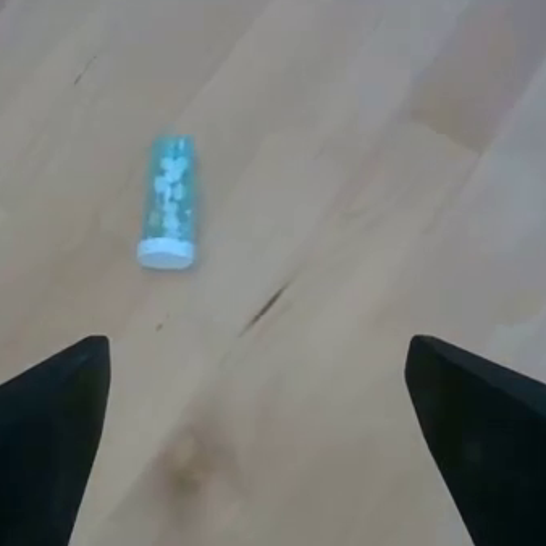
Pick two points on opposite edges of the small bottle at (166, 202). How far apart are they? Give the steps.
True span: about 2.3 cm
Endpoints: (146, 202), (193, 202)
Span in pixels = 193 - 146 = 47 px
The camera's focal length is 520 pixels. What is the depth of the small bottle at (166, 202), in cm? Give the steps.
Distance from the camera = focal length * true span / span in pixels = 520 * 2.3 / 47 = 25.4 cm
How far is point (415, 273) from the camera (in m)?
0.247
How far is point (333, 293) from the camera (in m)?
0.250
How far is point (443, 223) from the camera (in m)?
0.251
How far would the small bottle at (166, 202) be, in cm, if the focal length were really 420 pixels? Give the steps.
Distance from the camera = focal length * true span / span in pixels = 420 * 2.3 / 47 = 20.6 cm
